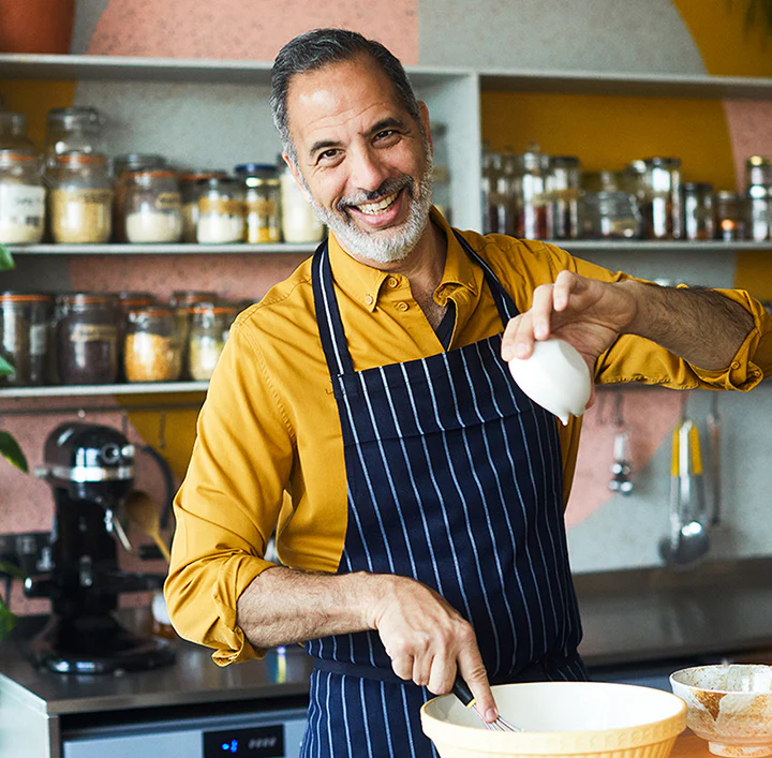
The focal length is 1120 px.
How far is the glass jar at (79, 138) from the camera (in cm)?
263.9
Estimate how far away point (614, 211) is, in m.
2.928
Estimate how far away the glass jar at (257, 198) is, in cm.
266.8
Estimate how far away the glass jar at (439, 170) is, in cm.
282.4
